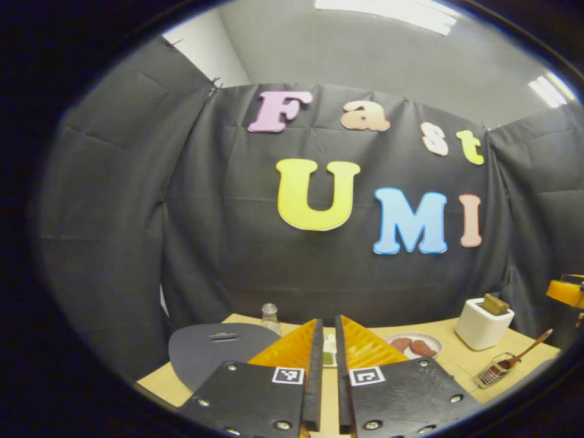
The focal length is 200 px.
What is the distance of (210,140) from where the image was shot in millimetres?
913

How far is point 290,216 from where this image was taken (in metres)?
0.85

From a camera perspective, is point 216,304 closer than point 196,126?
Yes

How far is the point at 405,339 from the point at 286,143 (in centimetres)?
114.4

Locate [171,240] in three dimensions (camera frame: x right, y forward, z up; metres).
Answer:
(-0.593, 0.808, -0.112)

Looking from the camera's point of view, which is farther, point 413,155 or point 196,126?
point 196,126

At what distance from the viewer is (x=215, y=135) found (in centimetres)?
92.5

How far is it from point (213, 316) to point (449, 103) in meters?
2.34

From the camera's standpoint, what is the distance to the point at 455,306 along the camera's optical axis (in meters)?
0.71

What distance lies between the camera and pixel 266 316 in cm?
55.4

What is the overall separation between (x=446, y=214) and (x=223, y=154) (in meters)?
1.20

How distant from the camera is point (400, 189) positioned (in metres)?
0.82

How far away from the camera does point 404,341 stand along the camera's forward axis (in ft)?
1.67

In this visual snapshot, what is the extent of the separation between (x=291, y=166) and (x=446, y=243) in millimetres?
906

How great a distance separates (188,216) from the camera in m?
0.84

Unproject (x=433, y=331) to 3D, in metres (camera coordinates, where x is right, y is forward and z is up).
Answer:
(0.593, 0.547, -0.580)

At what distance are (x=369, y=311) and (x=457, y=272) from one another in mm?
552

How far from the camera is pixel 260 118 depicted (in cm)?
94.8

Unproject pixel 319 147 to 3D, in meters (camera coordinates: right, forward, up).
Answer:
(0.127, 0.905, 0.406)

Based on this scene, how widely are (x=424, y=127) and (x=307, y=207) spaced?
0.86 m
